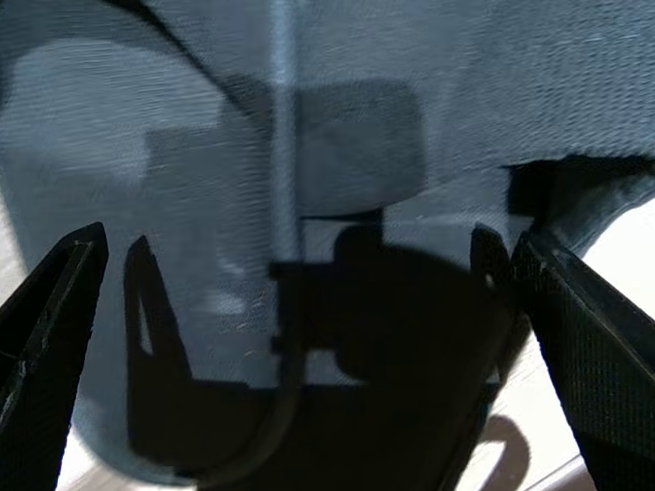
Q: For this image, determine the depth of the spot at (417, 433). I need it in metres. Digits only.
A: 0.156
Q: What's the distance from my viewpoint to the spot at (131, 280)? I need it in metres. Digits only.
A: 0.139
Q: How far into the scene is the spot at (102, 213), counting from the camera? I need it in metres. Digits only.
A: 0.135
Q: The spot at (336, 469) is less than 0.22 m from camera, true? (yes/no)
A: Yes
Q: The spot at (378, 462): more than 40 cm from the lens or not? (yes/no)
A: No
